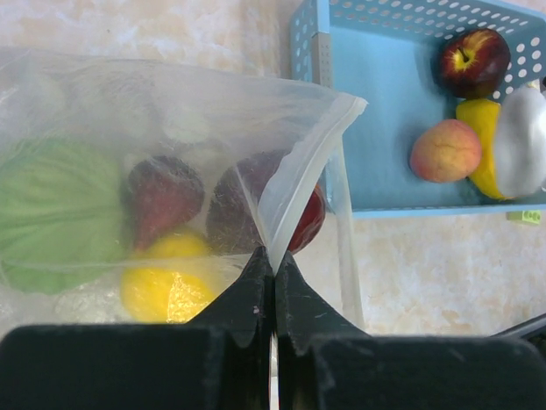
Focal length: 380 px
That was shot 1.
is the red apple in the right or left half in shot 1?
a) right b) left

a) right

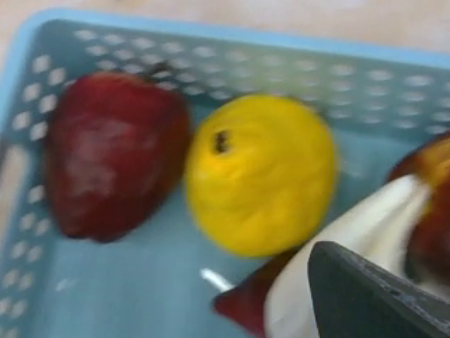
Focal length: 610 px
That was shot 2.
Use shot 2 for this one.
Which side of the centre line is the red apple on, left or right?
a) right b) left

b) left

